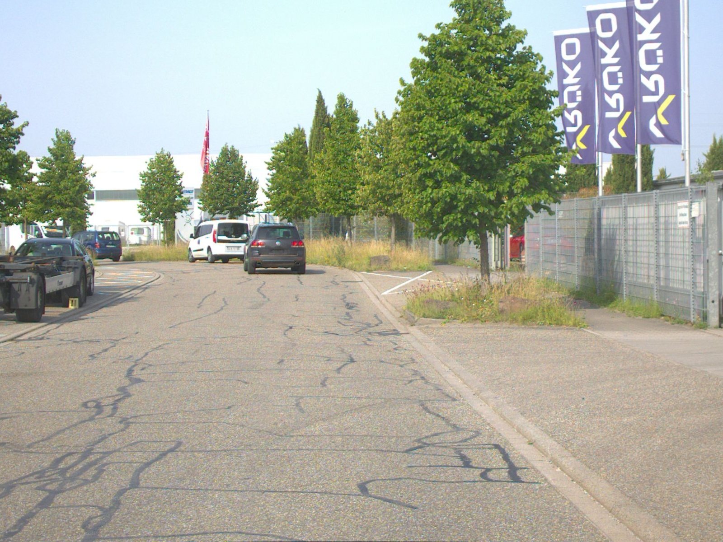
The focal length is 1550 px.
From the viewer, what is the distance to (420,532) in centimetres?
832

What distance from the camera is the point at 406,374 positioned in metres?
17.7

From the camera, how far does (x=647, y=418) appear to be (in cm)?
1281

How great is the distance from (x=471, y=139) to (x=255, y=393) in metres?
11.4

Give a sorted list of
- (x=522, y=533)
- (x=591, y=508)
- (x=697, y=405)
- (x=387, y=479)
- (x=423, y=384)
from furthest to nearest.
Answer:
1. (x=423, y=384)
2. (x=697, y=405)
3. (x=387, y=479)
4. (x=591, y=508)
5. (x=522, y=533)

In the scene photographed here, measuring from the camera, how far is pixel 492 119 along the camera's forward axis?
1026 inches

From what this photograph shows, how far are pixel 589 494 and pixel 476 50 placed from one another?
18.1 metres

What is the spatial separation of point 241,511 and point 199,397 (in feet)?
20.7

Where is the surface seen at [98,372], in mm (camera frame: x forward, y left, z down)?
(17971, 3063, 1175)

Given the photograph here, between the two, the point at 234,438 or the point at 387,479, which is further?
the point at 234,438

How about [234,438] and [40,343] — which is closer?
[234,438]

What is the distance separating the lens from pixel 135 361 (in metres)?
19.2

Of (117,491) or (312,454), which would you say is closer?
(117,491)

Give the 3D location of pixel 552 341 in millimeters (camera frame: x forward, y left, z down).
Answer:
(21381, -2631, 968)

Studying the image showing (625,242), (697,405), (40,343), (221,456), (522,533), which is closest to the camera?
(522,533)

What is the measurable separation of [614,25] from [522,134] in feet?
19.9

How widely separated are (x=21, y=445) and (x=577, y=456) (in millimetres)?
4204

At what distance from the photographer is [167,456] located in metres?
11.1

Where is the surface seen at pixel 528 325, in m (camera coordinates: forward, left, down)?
(24.24, -2.61, 0.85)

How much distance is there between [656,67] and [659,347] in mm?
9022

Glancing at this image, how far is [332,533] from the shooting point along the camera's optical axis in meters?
8.22

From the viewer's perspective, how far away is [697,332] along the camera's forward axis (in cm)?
2183

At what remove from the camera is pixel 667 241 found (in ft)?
91.0
